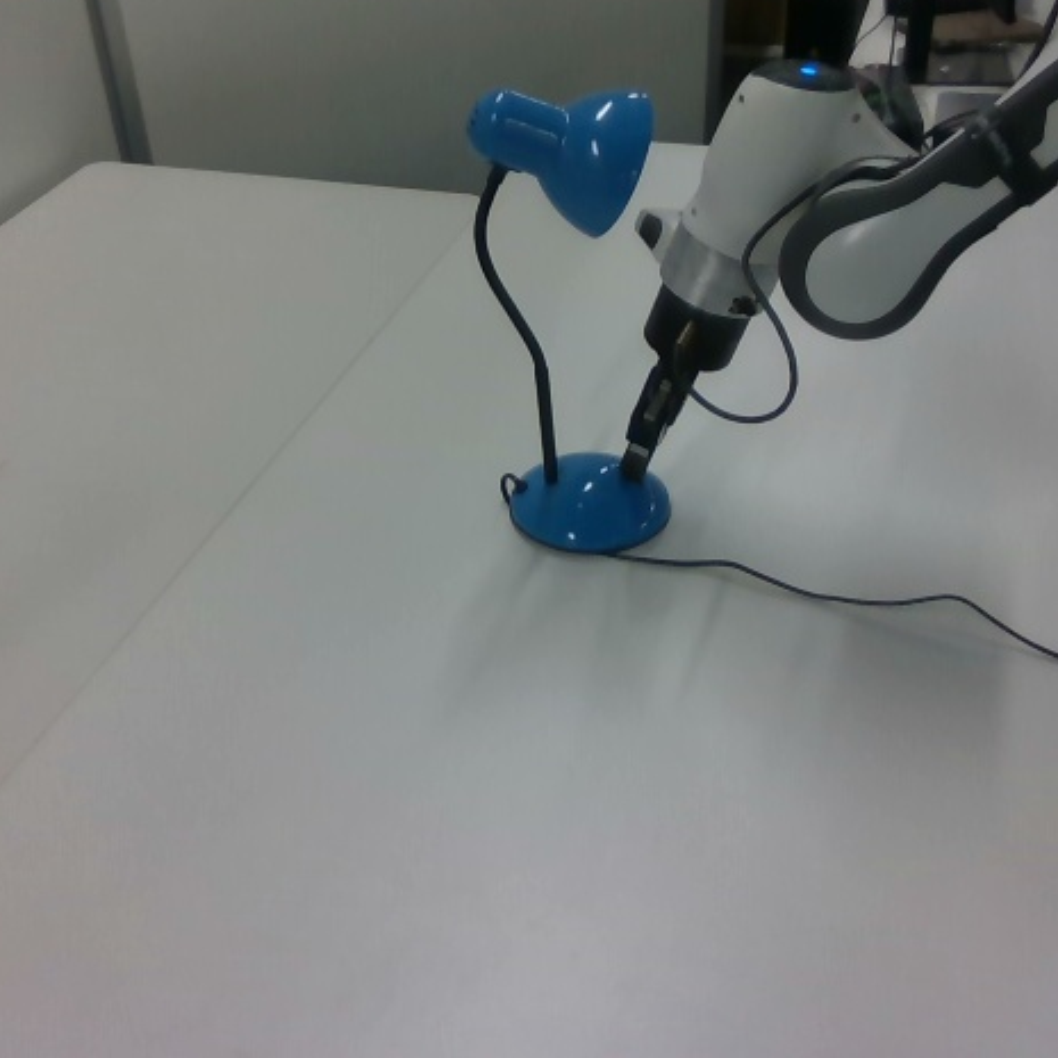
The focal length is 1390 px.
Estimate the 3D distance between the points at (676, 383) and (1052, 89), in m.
0.35
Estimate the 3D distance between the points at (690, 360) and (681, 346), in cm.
1.3
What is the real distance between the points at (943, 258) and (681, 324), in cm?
22.0
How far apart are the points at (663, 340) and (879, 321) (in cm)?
19.8
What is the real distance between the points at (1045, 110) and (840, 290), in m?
0.16
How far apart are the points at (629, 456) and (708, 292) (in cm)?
17.9
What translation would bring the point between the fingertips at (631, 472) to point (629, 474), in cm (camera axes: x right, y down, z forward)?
-0.3, 0.2, -1.3
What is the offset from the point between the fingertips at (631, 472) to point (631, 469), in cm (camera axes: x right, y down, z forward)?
-0.2, -0.1, -1.7
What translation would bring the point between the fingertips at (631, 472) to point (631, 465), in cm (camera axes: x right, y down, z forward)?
-0.2, -0.5, -1.8
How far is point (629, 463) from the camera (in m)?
1.16
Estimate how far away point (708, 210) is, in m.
1.01
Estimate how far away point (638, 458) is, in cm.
115.4
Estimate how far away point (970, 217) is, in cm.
87.0
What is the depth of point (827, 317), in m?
0.92
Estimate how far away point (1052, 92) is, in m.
0.83
